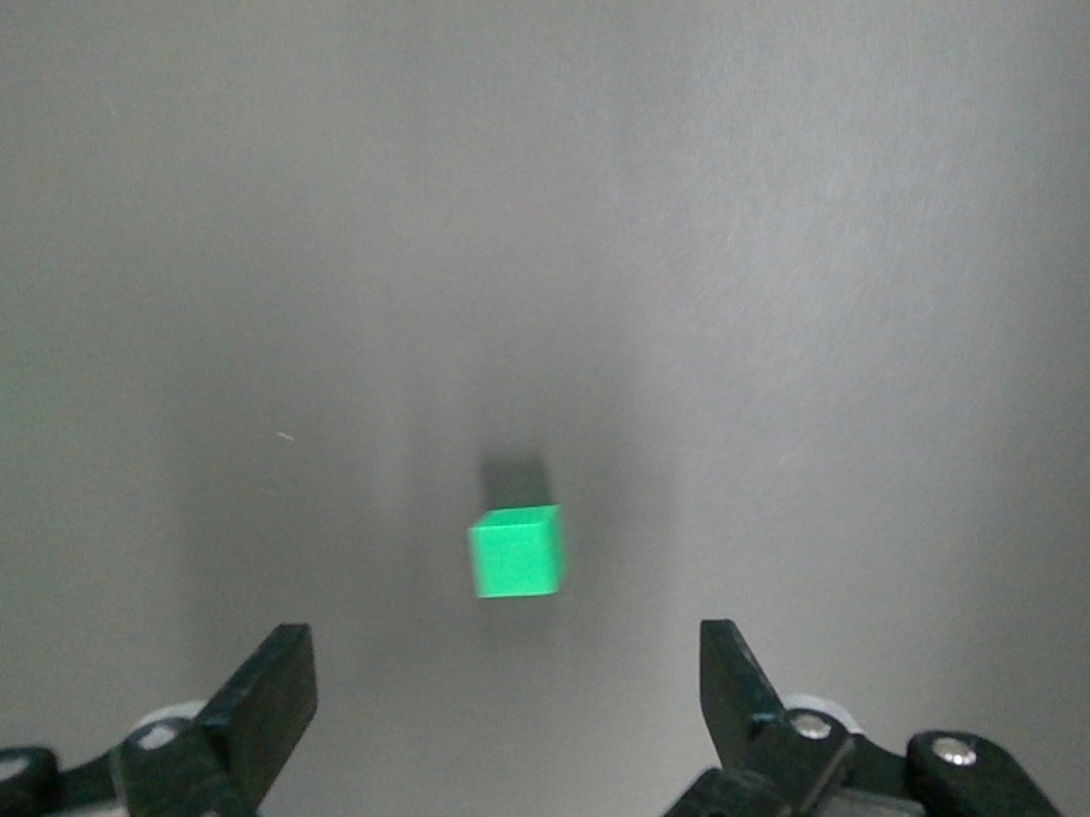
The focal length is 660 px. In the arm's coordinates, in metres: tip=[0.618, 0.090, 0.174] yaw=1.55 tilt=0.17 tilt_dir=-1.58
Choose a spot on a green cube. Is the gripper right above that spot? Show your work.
Green cube: pixel (515, 552)
Where the gripper would land: (590, 504)
Error right in the picture ≈ -0.033 m
Error up in the picture ≈ -0.017 m
Picture right, in the arm's axes = (cos(yaw), sin(yaw)) = (cos(1.55), sin(1.55)) = (0.021, 1.000)
Picture up, in the arm's axes = (-sin(yaw), cos(yaw)) = (-1.000, 0.021)
Move = error right × picture right + error up × picture up = -0.033 × (0.021, 1.000) + (-0.017) × (-1.000, 0.021) = (0.016, -0.033) m
Target = tip + move = (0.618, 0.090) + (0.016, -0.033) = (0.634, 0.057) m
Distance to move = √(0.016² + (-0.033)²) = 0.037 m
Lined up (within 0.02 m)? 0.037 ≥ 0.02, so no
